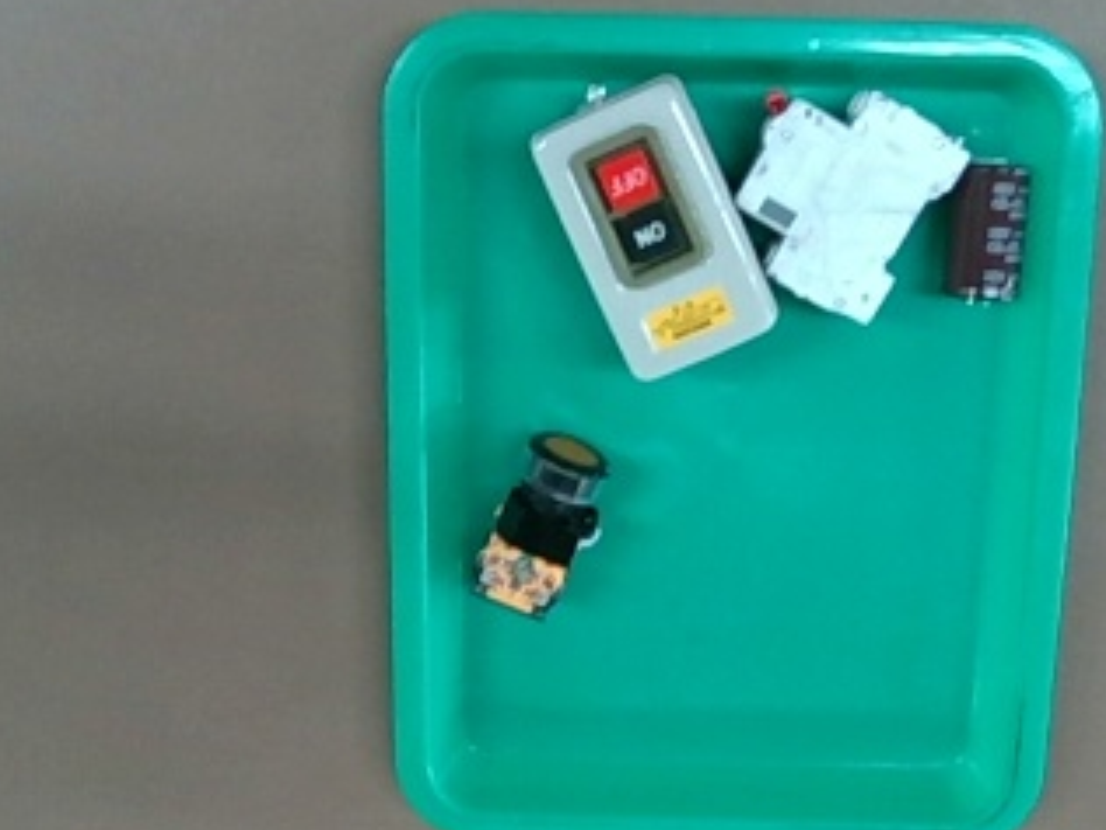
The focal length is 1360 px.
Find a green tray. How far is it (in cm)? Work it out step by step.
Location: (911, 663)
Edges: (387, 426), (1077, 438)
Size in pixels = sqrt((1077 - 387)^2 + (438 - 426)^2) = 690 px
Real size ≈ 26.4 cm
Depth = focal length * real size / size in pixels = 1360 * 26.4 / 690 = 52.0 cm
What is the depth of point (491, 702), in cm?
57.3
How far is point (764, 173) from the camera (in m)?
0.491
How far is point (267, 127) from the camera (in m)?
0.523
